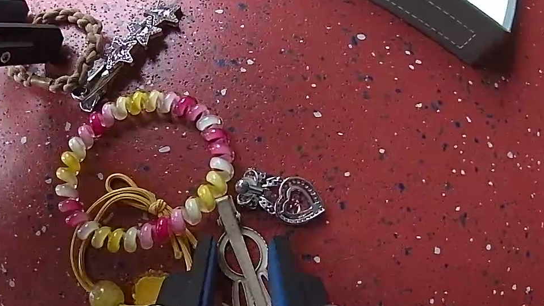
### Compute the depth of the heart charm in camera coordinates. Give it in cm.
13.0cm.

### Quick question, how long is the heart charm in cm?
3.5cm.

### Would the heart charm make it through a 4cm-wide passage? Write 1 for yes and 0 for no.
1

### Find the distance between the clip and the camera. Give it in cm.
12.6cm.

